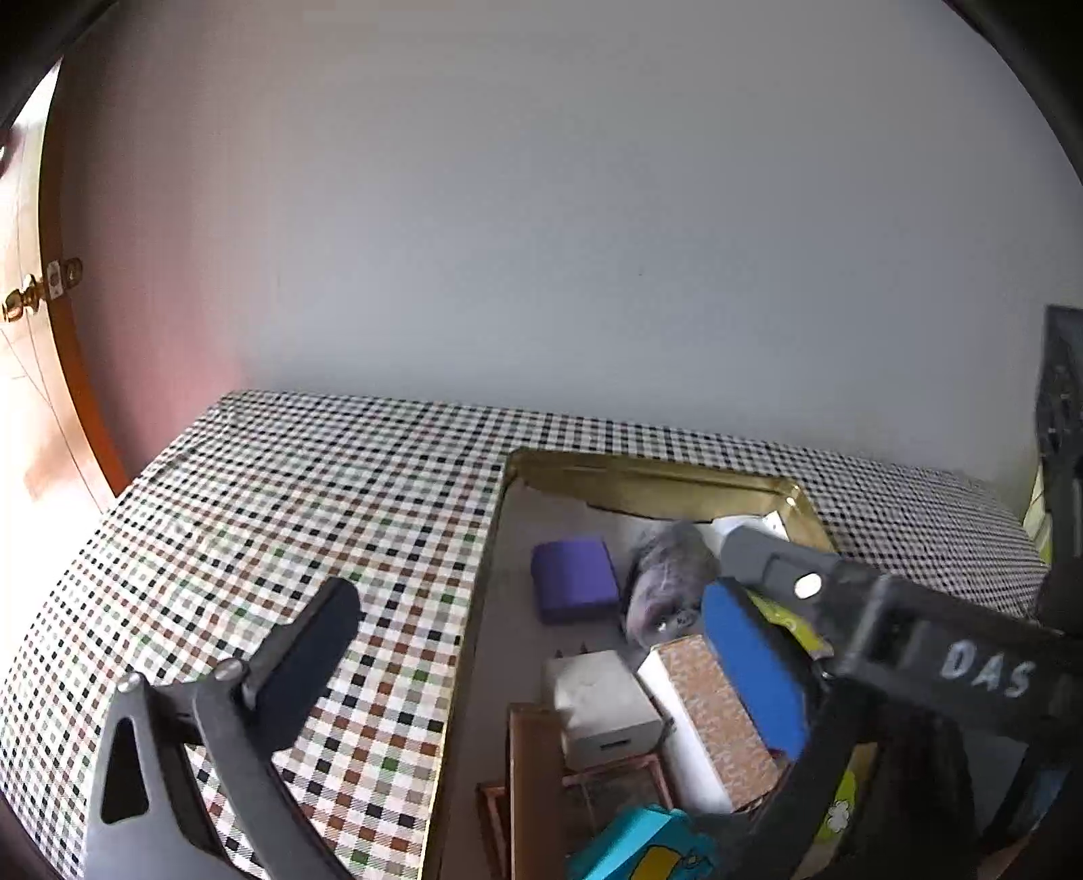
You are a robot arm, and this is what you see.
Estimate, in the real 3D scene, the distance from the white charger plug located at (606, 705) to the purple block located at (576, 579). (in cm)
Roughly 7 centimetres in a straight line.
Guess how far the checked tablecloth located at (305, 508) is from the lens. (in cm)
About 25 centimetres.
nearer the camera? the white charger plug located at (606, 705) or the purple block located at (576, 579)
I'd say the white charger plug.
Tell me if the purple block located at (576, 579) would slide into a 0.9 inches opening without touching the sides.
no
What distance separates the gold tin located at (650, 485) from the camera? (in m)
Depth: 0.25 metres.
